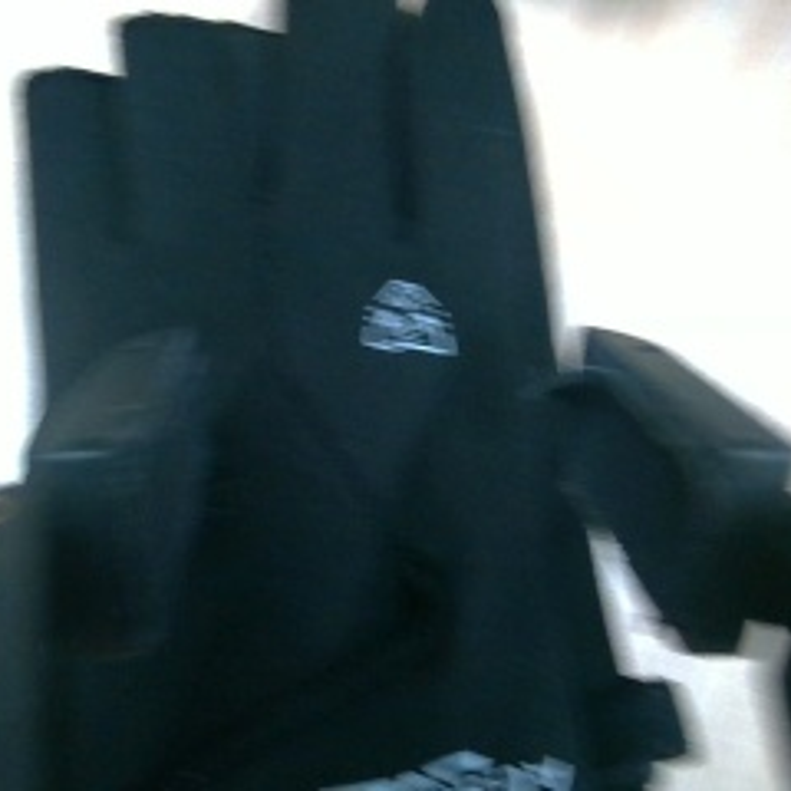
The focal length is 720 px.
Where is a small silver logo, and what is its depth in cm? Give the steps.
Position in the image: (407, 314)
Edges: (364, 318), (449, 318)
Size in pixels = 449 - 364 = 85 px
Physical size ≈ 1.8 cm
Depth = focal length × physical size / size in pixels = 720 × 1.8 / 85 = 15.2 cm
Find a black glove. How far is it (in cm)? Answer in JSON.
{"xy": [331, 331], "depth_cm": 14.0}
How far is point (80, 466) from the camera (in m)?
0.073
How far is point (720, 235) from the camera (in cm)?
16.9
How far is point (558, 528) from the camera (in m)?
0.126
